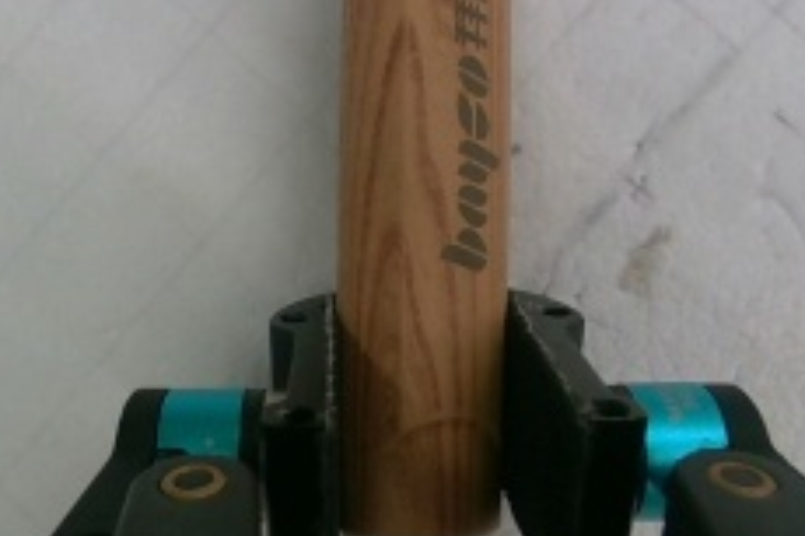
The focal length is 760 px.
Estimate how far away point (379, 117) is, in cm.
8.4
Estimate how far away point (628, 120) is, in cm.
10.8
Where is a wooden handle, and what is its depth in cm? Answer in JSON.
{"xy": [425, 138], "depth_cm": 8.3}
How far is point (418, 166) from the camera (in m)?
0.083
